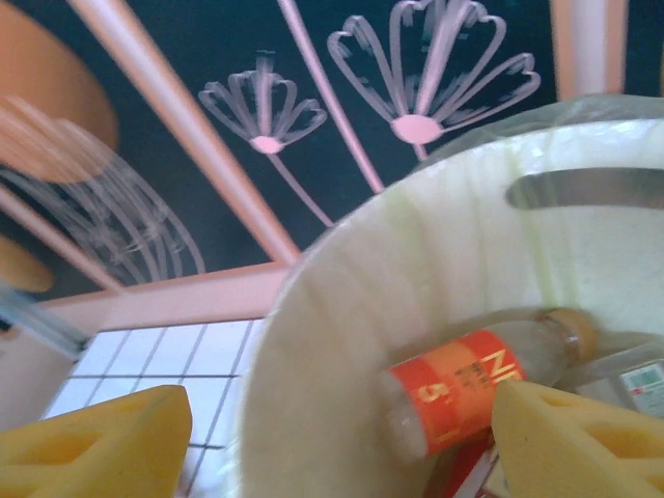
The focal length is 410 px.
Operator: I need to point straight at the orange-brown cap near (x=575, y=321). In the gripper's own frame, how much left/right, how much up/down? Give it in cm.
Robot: right by 16.8; down by 9.8
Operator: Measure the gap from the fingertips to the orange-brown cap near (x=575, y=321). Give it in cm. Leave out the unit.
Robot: 25.6
